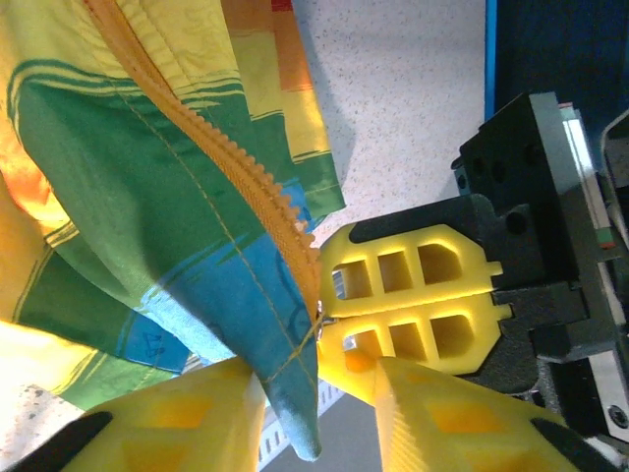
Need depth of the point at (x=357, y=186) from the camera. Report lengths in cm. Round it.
The depth of the point at (x=357, y=186) is 40 cm.
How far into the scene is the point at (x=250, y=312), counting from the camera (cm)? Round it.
The point at (x=250, y=312) has a depth from the camera of 9 cm.
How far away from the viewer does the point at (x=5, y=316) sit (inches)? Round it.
Measured from the camera, the point at (x=5, y=316) is 7 in away.
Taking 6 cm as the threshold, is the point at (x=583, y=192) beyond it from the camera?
yes
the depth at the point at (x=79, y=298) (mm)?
The point at (x=79, y=298) is at a depth of 191 mm.
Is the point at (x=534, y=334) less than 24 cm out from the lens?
yes
